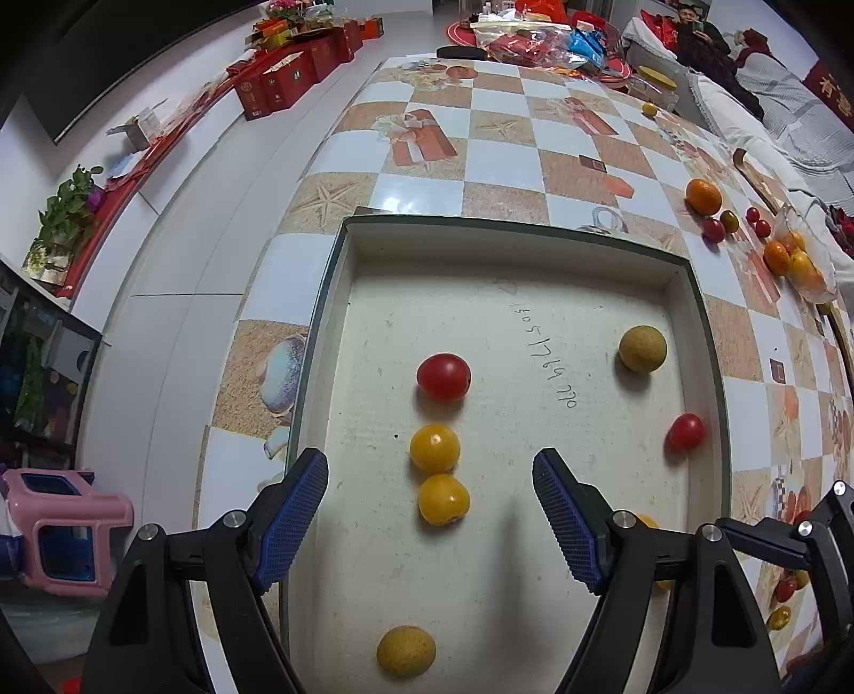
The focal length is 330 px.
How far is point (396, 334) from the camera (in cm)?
17.0
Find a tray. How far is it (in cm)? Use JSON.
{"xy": [507, 235], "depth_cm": 16.3}
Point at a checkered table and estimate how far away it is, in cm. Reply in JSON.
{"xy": [502, 150], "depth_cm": 23.2}
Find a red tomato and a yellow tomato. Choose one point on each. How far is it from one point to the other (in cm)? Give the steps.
Red tomato: at (443, 377), depth ≈ 14.2 cm
Yellow tomato: at (434, 447), depth ≈ 13.3 cm
Offset in the image plane ≈ 2.9 cm
Depth offset = 14.2 - 13.3 = 0.9 cm
Distance = √(offset in the image plane² + depth offset²) = √(2.9² + 0.9²) = 3.0 cm
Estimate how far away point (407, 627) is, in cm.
11.2
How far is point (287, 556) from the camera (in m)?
0.073
